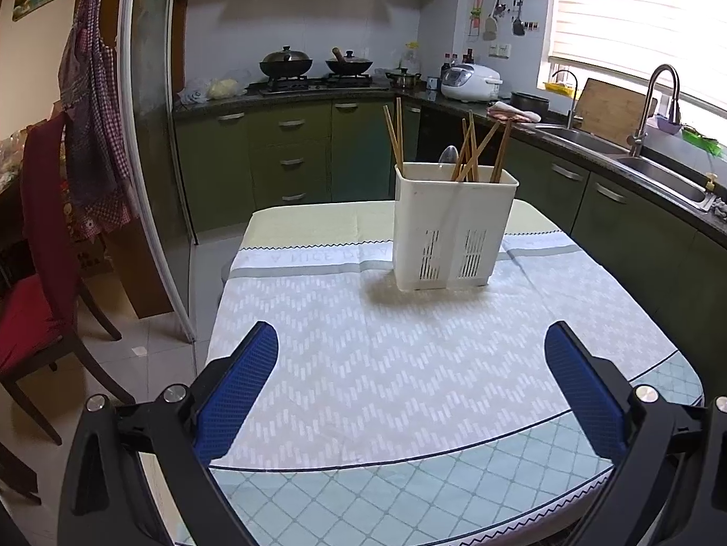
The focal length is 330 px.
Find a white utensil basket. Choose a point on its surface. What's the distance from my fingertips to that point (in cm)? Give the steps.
Where the fingertips would meet: at (409, 320), depth ≈ 13.1 cm
White utensil basket: at (449, 226), depth ≈ 38.6 cm
Forward = object depth − fingertip depth = 38.6 − 13.1 = 25.5 cm
Right of the fingertips ≈ 4.7 cm
Down from the fingertips ≈ -4.6 cm
Distance = √(forward² + right² + down²) = √(25.5² + 4.7² + (-4.6)²) = 26.3 cm
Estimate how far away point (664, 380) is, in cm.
29.9
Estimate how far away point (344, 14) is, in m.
1.886
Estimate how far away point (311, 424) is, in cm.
25.5
